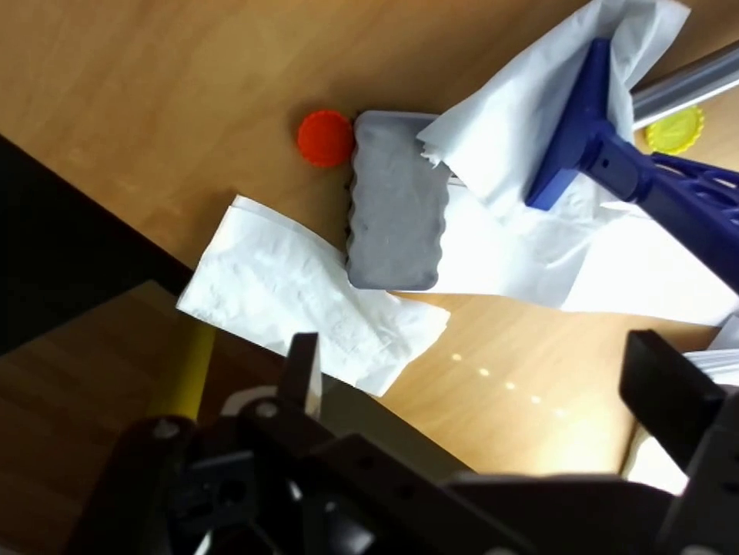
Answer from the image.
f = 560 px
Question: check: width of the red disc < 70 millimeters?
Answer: yes

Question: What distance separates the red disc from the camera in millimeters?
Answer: 317

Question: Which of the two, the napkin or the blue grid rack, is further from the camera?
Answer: napkin

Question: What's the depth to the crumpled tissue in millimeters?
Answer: 313

